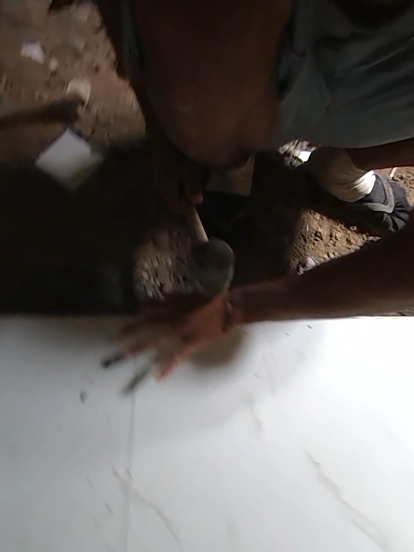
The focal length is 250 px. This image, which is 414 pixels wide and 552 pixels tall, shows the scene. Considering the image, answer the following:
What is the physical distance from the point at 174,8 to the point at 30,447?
2.410ft

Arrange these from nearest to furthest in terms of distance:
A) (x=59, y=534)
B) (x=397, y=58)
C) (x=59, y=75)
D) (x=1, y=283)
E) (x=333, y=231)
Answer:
(x=397, y=58) < (x=59, y=534) < (x=333, y=231) < (x=59, y=75) < (x=1, y=283)

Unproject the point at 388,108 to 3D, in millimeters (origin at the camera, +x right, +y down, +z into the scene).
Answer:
(229, -211, 320)

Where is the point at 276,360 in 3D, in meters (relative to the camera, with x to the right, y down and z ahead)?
(0.120, 0.147, 0.443)

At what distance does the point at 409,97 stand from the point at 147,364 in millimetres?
508

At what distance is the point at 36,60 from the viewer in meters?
0.64

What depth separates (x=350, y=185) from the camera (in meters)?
0.53

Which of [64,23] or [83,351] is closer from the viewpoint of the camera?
[83,351]

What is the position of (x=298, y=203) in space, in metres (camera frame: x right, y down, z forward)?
(0.210, -0.168, 0.586)

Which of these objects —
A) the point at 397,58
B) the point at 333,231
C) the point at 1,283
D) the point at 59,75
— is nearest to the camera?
the point at 397,58

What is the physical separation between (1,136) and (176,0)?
481mm

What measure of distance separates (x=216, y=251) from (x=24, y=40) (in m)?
0.81

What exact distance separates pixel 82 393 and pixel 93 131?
22.33 inches

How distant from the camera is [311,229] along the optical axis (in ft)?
1.87

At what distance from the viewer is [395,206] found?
0.54 m

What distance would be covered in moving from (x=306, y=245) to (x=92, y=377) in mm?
490

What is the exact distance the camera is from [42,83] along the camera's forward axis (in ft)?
2.04

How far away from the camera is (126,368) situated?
41.9 cm

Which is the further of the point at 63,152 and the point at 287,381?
the point at 63,152

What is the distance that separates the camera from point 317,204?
589mm

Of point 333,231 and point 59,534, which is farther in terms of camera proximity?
point 333,231

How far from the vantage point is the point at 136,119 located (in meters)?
0.61

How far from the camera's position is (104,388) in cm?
41.2
